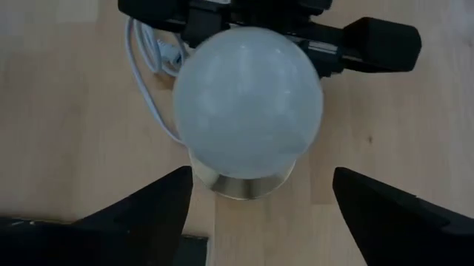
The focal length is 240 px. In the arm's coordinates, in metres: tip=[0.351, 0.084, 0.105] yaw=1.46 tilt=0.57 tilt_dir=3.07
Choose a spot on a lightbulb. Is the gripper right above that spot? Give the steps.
Lightbulb: at (248, 100)
Going straight down, the gripper lands at: (261, 175)
Error right in the picture: about -0.006 m
Error up in the picture: about 0.027 m
Picture right, in the arm's axes = (cos(yaw), sin(yaw)) = (cos(1.46), sin(1.46)) = (0.111, 0.994)
Picture up, in the arm's axes = (-sin(yaw), cos(yaw)) = (-0.994, 0.111)
Move = error right * picture right + error up * picture up = -0.006 * (0.111, 0.994) + 0.027 * (-0.994, 0.111) = (-0.028, -0.003) m
New position = tip + move = (0.351, 0.084) + (-0.028, -0.003) = (0.323, 0.081) m
Distance to move = sqrt((-0.028)^2 + (-0.003)^2) = 0.028 m
Lined up (within 0.02 m)? 0.028 >= 0.02, so no
